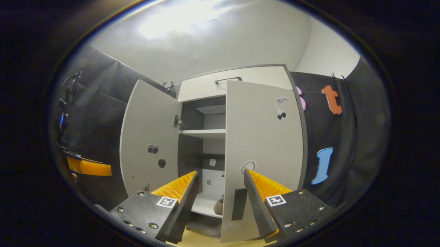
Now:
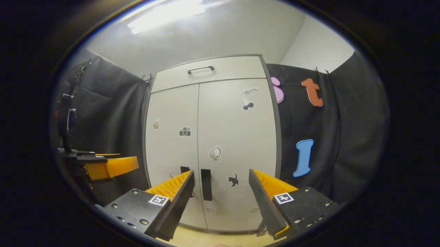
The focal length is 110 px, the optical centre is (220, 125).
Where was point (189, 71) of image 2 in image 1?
[217, 81]
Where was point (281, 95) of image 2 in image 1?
[304, 104]
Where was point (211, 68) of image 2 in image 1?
[239, 78]
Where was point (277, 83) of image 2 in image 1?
[300, 92]
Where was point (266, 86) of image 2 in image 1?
[293, 96]
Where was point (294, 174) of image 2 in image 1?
[312, 182]
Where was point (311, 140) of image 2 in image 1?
[331, 148]
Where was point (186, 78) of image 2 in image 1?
[214, 88]
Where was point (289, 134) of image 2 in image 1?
[311, 143]
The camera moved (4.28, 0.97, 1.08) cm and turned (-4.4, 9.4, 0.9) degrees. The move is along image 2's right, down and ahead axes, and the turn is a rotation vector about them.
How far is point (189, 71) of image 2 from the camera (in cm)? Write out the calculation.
In image 1: (217, 81)
Lens distortion: too large to triangulate
Depth by eye ≈ 40.8 cm
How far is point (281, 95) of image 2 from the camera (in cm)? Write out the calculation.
In image 1: (304, 104)
Lens distortion: too large to triangulate
Depth by eye ≈ 63.3 cm
